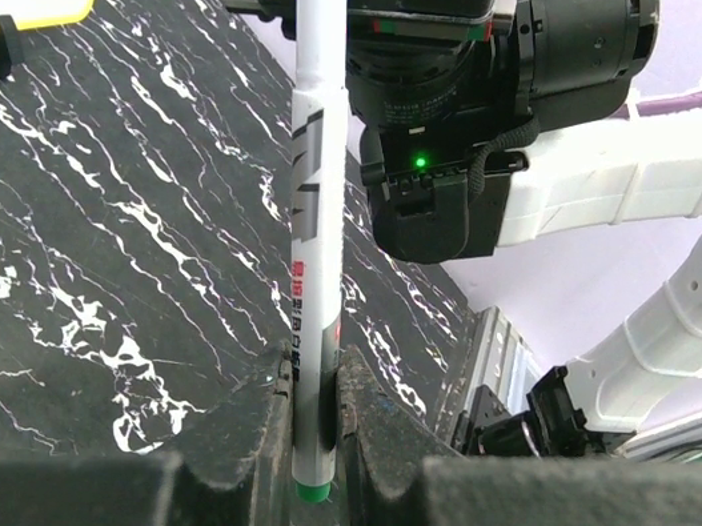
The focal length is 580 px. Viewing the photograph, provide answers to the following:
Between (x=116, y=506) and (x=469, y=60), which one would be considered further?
(x=469, y=60)

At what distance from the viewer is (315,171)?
0.105 meters

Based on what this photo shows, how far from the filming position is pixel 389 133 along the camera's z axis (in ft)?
0.870

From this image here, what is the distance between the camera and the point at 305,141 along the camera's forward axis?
103mm

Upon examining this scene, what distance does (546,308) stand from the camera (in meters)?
0.825

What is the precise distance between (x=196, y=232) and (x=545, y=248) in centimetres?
50.7

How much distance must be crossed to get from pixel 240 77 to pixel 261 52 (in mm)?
101

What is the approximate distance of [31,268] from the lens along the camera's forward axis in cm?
33.1

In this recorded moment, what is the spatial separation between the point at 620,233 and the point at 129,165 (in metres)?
0.603

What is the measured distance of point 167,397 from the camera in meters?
0.355

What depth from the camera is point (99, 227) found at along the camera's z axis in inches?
15.21

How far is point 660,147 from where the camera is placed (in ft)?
0.931

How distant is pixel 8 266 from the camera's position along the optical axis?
1.052 ft

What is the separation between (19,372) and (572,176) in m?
0.298

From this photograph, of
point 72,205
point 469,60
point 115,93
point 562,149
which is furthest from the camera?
point 115,93

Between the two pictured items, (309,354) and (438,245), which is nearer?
(309,354)

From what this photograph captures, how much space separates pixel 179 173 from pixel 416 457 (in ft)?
1.466

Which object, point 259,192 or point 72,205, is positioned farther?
point 259,192

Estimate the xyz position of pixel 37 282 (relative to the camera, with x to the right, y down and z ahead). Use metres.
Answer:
(-0.184, 0.012, 0.329)

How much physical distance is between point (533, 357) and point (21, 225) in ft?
2.366

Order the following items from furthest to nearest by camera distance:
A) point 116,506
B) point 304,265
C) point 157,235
point 157,235 → point 304,265 → point 116,506

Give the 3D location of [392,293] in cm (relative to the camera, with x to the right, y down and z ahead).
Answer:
(4.6, 3.5, 65.2)

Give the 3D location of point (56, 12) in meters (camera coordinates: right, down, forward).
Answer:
(-0.220, -0.187, 0.423)
